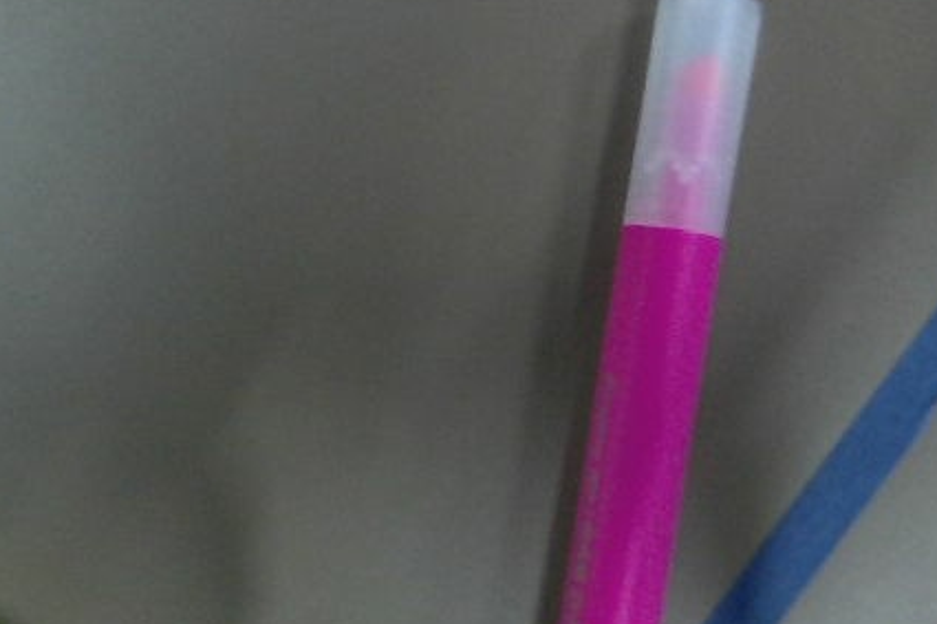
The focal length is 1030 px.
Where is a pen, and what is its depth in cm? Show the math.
Location: (704, 25)
Endpoints: (594, 408), (694, 424)
Span in pixels = sqrt((694 - 594)**2 + (424 - 408)**2) = 101 px
Real span ~ 1.5 cm
Depth = focal length * real span / span in pixels = 1030 * 1.5 / 101 = 15.3 cm
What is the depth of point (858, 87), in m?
0.161
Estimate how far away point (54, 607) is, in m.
0.173
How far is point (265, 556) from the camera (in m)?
0.170
